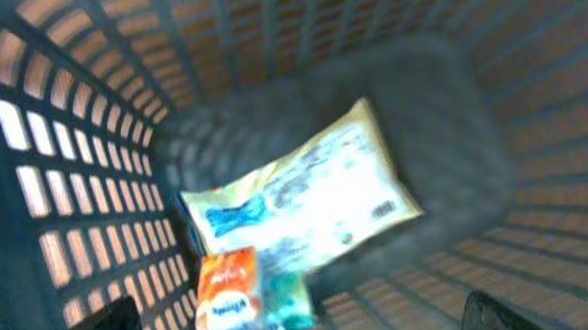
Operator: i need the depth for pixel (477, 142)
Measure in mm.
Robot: about 430 millimeters
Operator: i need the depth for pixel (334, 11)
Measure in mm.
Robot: about 329 millimeters
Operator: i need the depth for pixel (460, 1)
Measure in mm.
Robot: about 377 millimeters
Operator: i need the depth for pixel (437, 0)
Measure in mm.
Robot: about 370 millimeters
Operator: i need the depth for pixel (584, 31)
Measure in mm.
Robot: about 297 millimeters
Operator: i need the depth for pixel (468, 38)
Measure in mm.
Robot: about 413 millimeters
